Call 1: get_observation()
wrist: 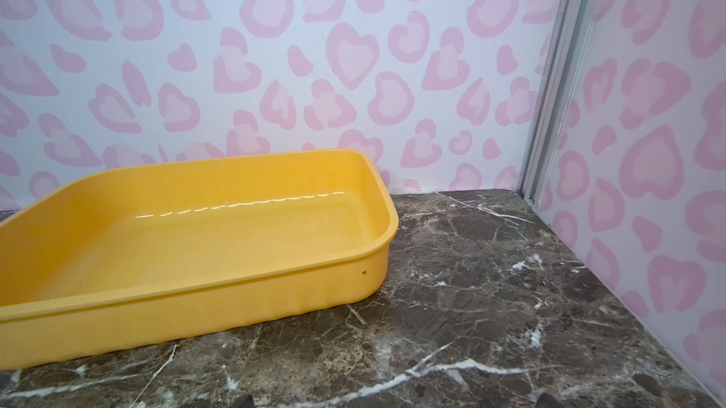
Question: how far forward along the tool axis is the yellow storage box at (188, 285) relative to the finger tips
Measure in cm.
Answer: 9.9 cm or so.

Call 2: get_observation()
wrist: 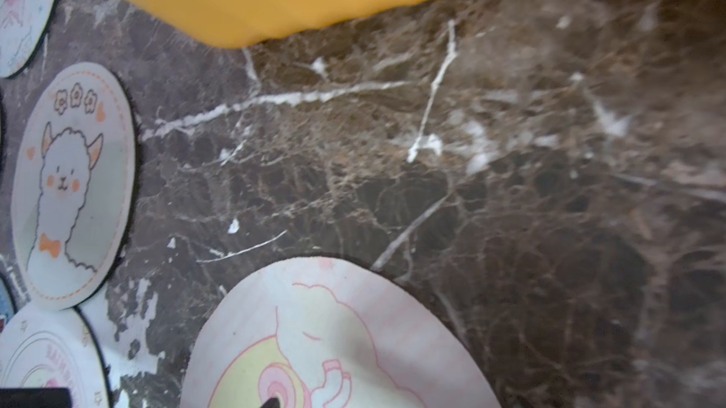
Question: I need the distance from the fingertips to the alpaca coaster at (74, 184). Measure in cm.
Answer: About 28.5 cm straight-line.

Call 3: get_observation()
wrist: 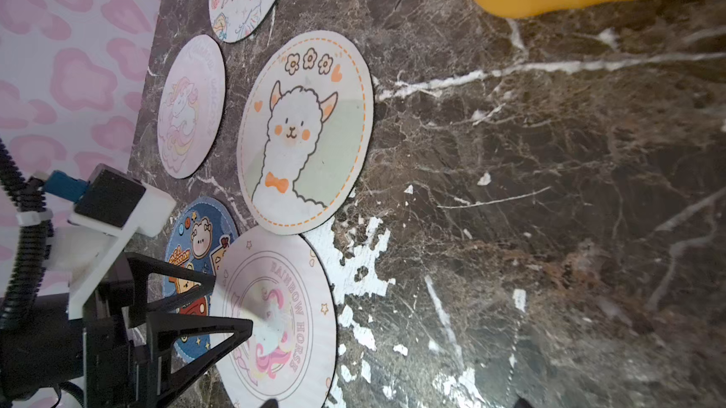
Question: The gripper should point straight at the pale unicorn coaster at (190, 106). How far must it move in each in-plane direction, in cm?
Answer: Correction is 27.3 cm left and 5.0 cm up.

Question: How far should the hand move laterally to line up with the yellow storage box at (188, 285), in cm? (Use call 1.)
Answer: Roughly 15.1 cm left for the yellow storage box at (188, 285).

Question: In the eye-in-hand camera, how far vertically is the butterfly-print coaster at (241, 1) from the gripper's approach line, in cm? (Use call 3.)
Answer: About 15.6 cm up.

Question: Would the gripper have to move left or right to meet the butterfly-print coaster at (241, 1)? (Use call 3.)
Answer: Pretty sure it's left.

